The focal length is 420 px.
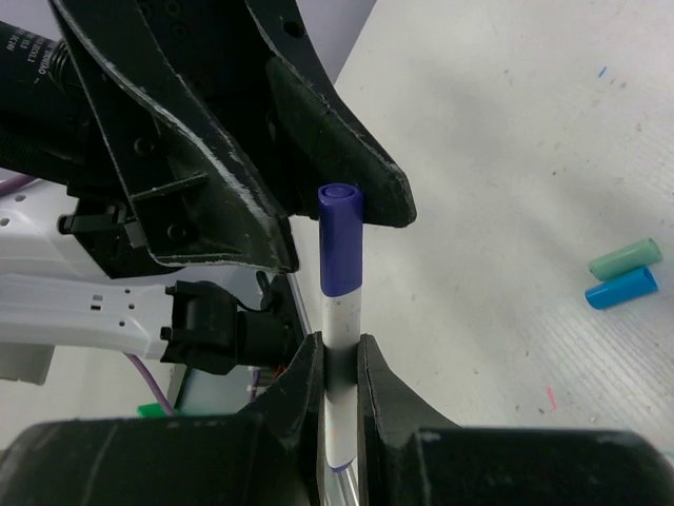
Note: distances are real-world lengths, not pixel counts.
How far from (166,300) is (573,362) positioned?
35.6cm

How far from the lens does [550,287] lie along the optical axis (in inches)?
9.71

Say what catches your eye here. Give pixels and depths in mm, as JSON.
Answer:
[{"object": "green cap", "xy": [625, 257], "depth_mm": 207}, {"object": "desk", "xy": [506, 137], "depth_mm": 298}, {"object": "white pen barrel", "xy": [339, 325], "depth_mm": 124}, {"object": "cyan cap", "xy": [621, 287], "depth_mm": 207}, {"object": "pen cap", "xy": [340, 258], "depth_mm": 113}]

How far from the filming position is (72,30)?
11.6 cm

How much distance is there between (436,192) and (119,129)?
265mm

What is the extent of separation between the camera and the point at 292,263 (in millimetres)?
91

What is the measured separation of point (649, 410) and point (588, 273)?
7.4 centimetres

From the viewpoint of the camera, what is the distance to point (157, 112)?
0.106 meters

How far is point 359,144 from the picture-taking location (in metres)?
0.103

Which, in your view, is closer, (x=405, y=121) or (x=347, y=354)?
(x=347, y=354)

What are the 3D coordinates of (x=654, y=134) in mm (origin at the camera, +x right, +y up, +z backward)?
(163, 66, -216)

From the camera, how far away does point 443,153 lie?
1.153 ft

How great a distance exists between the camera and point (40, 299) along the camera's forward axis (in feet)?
1.183

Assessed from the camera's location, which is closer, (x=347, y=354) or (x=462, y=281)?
(x=347, y=354)

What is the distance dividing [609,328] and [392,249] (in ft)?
0.652

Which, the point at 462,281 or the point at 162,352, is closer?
the point at 462,281

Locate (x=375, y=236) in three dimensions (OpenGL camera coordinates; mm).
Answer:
(30, 23, -411)

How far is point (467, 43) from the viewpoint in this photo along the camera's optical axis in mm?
354
